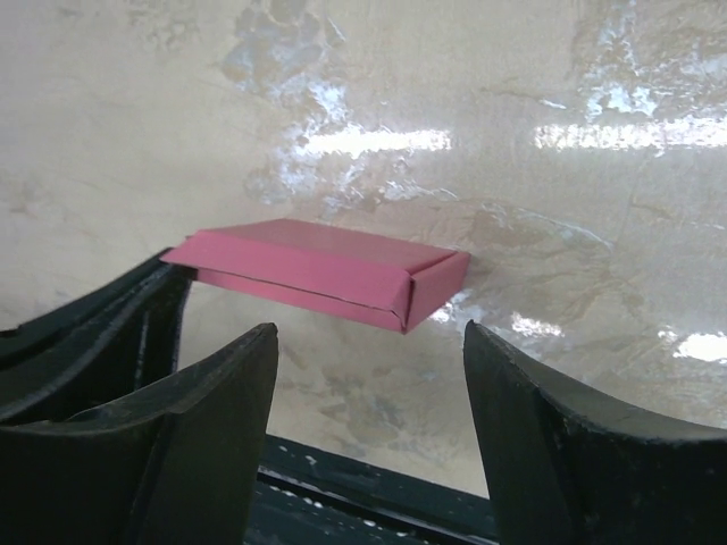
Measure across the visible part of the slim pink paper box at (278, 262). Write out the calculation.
Actual size ≈ 14.0 cm
Opposite edges: (181, 243), (450, 296)
Apparent size = √((450 - 181)² + (296 - 243)²) = 274 px
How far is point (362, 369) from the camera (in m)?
0.294
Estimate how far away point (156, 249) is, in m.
0.363
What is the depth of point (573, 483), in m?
0.068
